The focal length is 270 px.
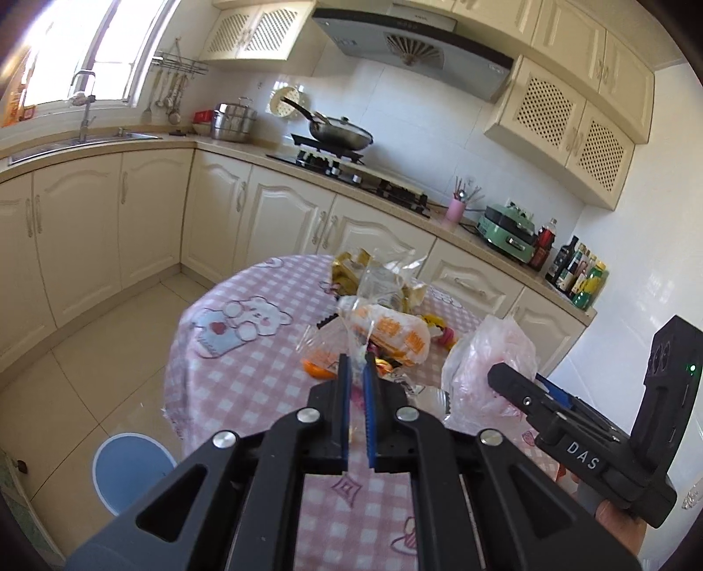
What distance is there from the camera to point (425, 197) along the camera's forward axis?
1.184 meters

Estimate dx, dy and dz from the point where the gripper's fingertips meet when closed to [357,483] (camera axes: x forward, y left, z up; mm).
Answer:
(55, -3, -125)

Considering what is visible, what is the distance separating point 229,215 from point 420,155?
1061mm

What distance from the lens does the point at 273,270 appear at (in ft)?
1.417

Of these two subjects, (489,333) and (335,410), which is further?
(489,333)

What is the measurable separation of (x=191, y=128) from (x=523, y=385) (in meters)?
2.145

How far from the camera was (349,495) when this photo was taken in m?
0.174

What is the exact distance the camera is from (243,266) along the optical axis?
4.088 feet

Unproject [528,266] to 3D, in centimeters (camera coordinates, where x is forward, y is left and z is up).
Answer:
(114.8, -87.7, 13.3)

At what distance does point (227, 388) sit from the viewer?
0.728ft

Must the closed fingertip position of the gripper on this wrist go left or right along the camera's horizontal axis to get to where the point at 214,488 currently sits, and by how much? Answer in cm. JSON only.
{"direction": "left", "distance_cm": 3.4}

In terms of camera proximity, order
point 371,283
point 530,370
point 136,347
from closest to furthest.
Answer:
point 530,370 < point 371,283 < point 136,347

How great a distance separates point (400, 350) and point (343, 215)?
2.633 ft

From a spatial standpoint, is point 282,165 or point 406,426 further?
point 282,165

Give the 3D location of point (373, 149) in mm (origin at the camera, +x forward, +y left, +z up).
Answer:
(1390, -114, 825)

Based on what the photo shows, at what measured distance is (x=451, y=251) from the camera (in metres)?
0.953

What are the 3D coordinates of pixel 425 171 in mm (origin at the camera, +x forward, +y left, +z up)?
(1369, -399, 682)

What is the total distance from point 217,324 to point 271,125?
1.671m

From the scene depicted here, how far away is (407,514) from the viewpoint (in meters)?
0.168

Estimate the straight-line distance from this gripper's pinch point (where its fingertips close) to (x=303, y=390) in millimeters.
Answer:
149

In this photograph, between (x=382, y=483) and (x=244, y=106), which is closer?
(x=382, y=483)

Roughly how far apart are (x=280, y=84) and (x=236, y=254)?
1186mm

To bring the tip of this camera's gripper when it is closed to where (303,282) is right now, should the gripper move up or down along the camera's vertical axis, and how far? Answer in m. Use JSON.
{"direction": "up", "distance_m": 0.052}

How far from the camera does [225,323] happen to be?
289 millimetres

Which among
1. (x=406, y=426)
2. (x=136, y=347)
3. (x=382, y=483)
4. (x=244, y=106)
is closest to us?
(x=406, y=426)

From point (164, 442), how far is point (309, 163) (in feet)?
4.341

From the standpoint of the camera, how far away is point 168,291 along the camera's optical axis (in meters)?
1.240
